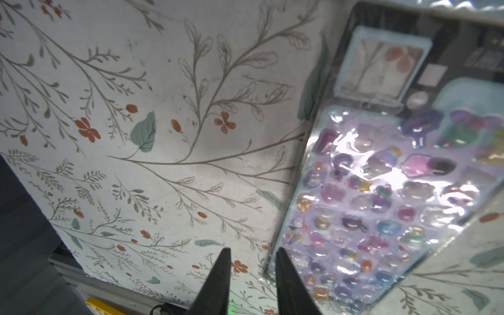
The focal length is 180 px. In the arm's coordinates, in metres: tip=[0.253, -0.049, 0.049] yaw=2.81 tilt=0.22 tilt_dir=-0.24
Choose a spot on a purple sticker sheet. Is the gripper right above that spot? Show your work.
Purple sticker sheet: at (382, 204)
Where the gripper would land: (262, 209)
Offset right in the image ≈ 0.070 m
Offset up in the image ≈ 0.019 m
Image right, in the arm's axes = (cos(yaw), sin(yaw)) = (cos(2.81), sin(2.81)) = (-0.946, 0.326)
Image up, in the arm's axes = (-sin(yaw), cos(yaw)) = (-0.326, -0.946)
Move = offset right × image right + offset up × image up = 0.070 × (-0.946, 0.326) + 0.019 × (-0.326, -0.946) = (-0.072, 0.005) m
Goal = tip + move = (0.253, -0.049) + (-0.072, 0.005) = (0.181, -0.044) m
Length of the move = √((-0.072)² + 0.005²) = 0.072 m
Lined up (within 0.02 m)? 0.072 ≥ 0.02, so no
